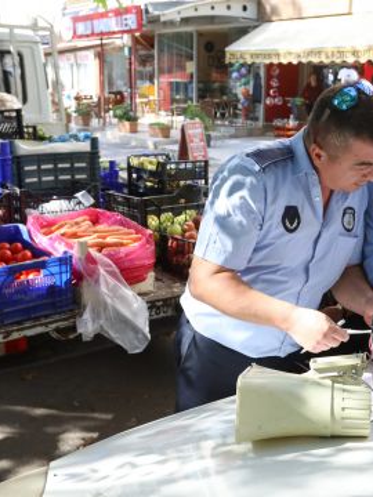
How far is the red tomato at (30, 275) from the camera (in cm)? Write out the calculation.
Endpoints: (15, 277), (42, 272)
True span: about 14.6 cm
Apparent span = sqrt((42 - 15)^2 + (277 - 272)^2) = 27 px
Focal length: about 660 px
Depth = focal length * true span / apparent span = 660 * 14.6 / 27 = 356.9 cm
